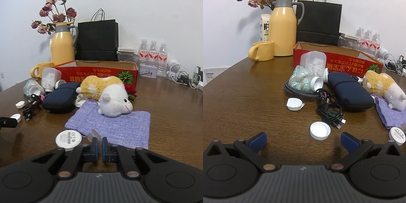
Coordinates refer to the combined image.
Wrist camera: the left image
From where the picture was taken, the yellow-and-white plush toy at 108,95 is about 0.204 m away.
From where the picture was taken, the purple cloth pouch at 114,125 is about 0.197 m away.
From where the picture was taken, the white round puck at 69,138 is about 0.165 m away.
From where the picture was taken, the spot at pixel 120,38 is about 0.689 m away.
From where the picture was taken, the spot at pixel 24,125 is about 0.201 m away.
